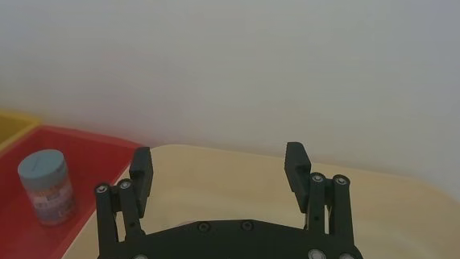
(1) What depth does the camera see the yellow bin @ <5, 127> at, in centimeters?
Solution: 48.1 centimeters
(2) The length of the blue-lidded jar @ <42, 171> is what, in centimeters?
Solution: 8.8 centimeters
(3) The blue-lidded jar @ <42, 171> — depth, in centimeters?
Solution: 34.7 centimeters
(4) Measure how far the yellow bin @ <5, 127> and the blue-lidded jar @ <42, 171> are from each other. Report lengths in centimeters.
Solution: 18.9 centimeters
